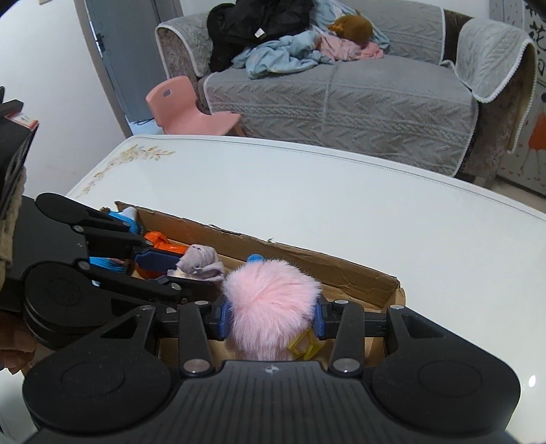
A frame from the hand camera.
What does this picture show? A black gripper holds a fluffy pink item over an open cardboard box of small things on a white table, with a small pink chair and a grey sofa piled with clothes behind it.
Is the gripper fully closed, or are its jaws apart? The gripper's jaws are apart, with a fluffy pink item between them.
Depth check: which is nearer the camera, the pink chair @ 188,109 or the grey sofa @ 341,99? grey sofa
Need depth of the spot at 158,86 from the camera. Use metres. 0.701
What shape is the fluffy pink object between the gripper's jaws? Roughly round, like a ball
